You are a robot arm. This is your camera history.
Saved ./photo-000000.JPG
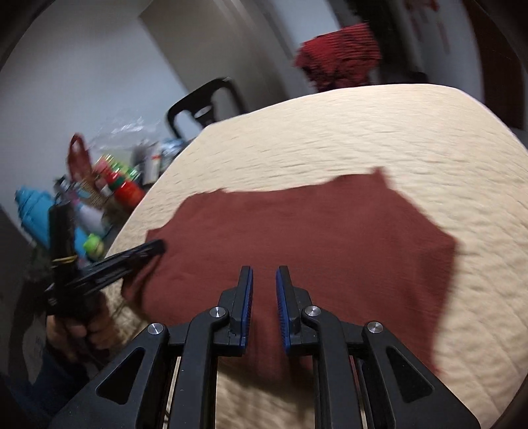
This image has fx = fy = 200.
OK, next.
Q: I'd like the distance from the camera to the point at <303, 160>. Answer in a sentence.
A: From the viewpoint of this photo, the point at <303, 160> is 28.7 centimeters away.
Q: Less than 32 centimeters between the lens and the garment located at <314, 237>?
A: yep
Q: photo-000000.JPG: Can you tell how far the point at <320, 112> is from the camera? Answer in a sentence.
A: The point at <320, 112> is at a depth of 39.1 centimeters.
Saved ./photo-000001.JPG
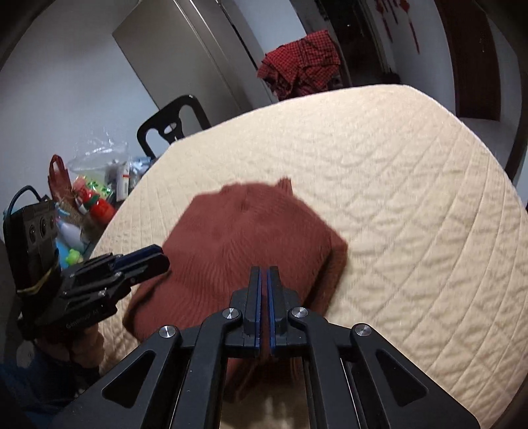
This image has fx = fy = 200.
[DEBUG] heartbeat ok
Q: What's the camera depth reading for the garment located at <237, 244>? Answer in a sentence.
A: As far as I can tell, the garment located at <237, 244> is 16.6 centimeters from the camera.
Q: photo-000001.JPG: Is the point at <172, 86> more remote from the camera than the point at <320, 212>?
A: yep
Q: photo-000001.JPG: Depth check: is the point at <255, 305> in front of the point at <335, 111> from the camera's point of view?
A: yep
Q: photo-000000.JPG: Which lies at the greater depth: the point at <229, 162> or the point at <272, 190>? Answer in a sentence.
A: Given the point at <229, 162> and the point at <272, 190>, the farther one from the lens is the point at <229, 162>.
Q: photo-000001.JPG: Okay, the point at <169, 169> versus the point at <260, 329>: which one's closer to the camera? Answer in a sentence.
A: When the point at <169, 169> and the point at <260, 329> are compared by distance to the camera, the closer is the point at <260, 329>.
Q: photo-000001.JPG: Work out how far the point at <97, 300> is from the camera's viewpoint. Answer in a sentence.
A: The z-distance from the camera to the point at <97, 300> is 9.8 centimeters.
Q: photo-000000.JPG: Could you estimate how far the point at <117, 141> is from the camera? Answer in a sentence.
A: The point at <117, 141> lies at roughly 48.7 centimeters from the camera.
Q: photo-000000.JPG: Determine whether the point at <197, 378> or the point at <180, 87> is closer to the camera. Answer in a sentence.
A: When the point at <197, 378> and the point at <180, 87> are compared by distance to the camera, the closer is the point at <197, 378>.
